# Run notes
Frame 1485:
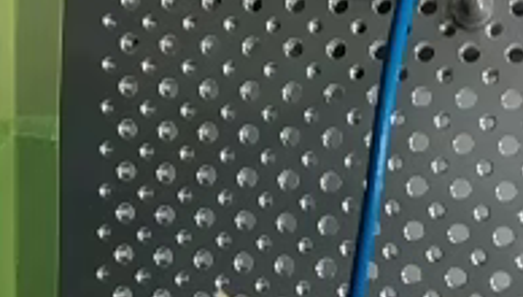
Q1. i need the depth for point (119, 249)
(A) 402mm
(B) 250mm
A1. A

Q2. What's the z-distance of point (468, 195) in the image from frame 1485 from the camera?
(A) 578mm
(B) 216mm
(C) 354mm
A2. C

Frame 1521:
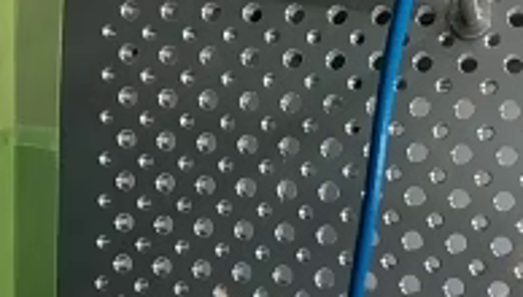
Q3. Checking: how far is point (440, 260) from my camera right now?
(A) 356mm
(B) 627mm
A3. A

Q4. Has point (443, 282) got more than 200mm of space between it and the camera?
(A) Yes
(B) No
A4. A

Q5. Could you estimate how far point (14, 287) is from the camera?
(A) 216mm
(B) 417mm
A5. B

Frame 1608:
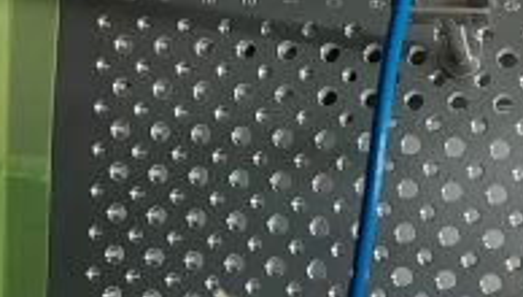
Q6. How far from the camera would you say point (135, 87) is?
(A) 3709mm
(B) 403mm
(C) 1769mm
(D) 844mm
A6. B

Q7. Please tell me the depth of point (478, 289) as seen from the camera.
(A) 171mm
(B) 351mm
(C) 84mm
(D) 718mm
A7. B

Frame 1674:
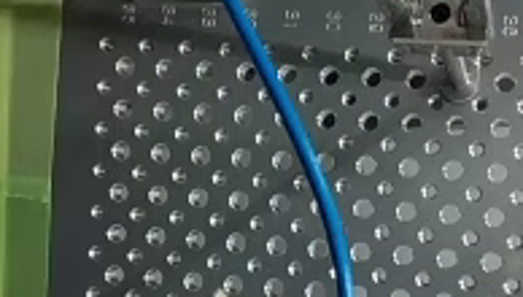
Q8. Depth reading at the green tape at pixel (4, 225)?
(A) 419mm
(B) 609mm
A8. A

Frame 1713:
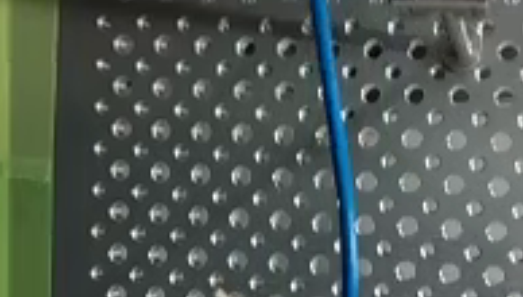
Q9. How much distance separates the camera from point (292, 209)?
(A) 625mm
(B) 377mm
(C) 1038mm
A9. B

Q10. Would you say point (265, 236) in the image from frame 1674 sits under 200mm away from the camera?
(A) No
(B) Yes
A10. A

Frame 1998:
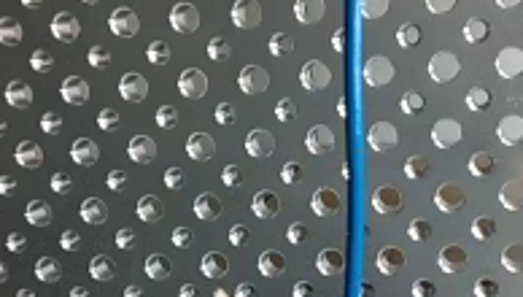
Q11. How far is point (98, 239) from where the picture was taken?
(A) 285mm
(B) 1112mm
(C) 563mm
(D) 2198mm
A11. A

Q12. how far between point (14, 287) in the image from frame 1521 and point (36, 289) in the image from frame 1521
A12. 12mm

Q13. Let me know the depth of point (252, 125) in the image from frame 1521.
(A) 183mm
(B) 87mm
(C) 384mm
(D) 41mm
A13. C

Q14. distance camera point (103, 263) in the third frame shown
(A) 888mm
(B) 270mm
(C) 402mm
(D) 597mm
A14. C

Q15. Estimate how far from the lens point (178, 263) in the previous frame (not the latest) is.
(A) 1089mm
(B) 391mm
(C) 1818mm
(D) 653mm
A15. B

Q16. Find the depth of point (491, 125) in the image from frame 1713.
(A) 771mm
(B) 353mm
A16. B

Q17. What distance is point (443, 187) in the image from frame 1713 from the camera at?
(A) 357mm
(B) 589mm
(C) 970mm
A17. A

